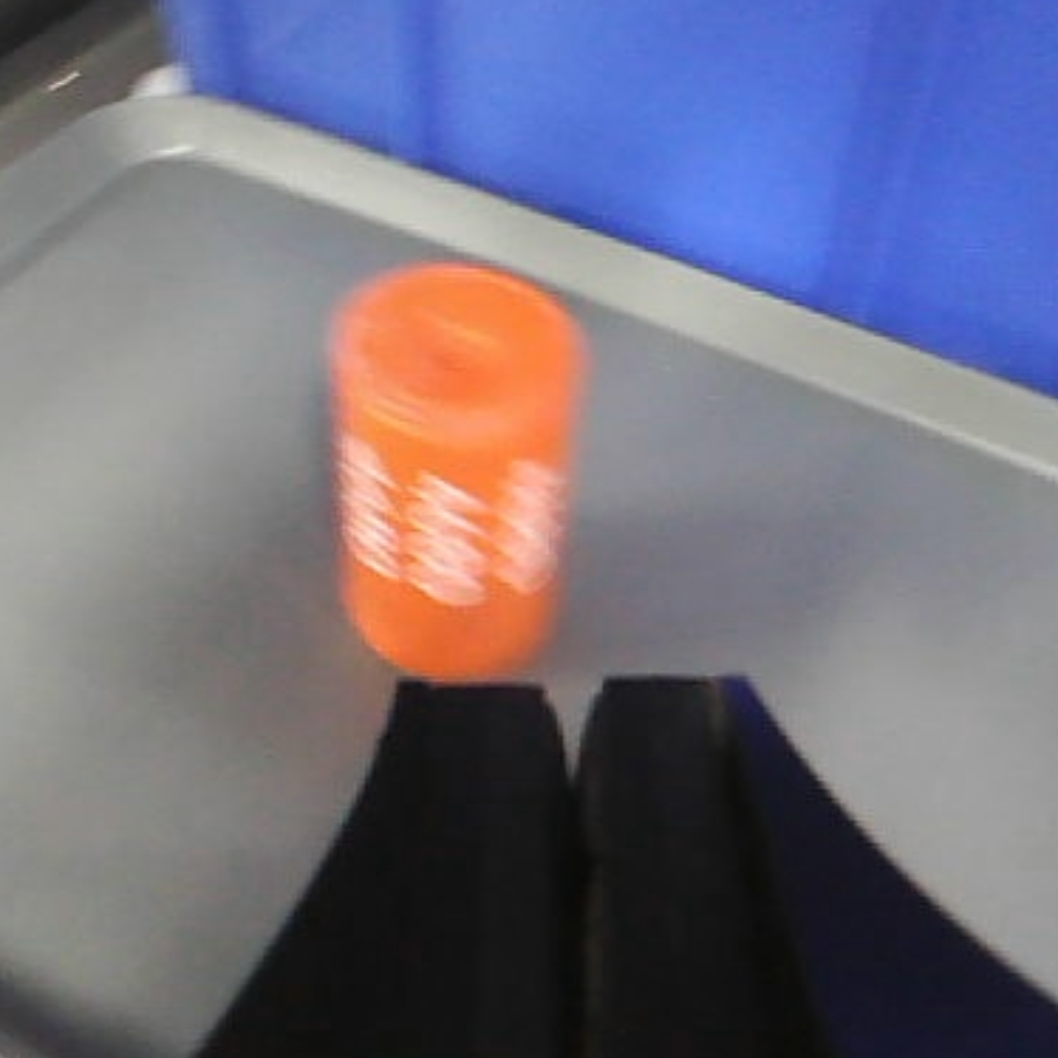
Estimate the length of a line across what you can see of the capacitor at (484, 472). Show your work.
Actual size ~ 4.5 cm
Opposite edges: (335, 472), (570, 472)
Size in pixels = 570 - 335 = 235 px
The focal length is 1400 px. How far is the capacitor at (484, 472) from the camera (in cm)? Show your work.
Depth = focal length * actual size / size in pixels = 1400 * 4.5 / 235 = 26.8 cm
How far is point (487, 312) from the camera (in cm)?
27.0
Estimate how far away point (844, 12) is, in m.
0.315
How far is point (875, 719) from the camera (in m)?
0.308
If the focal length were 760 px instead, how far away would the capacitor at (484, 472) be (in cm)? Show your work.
Depth = focal length * actual size / size in pixels = 760 * 4.5 / 235 = 14.6 cm
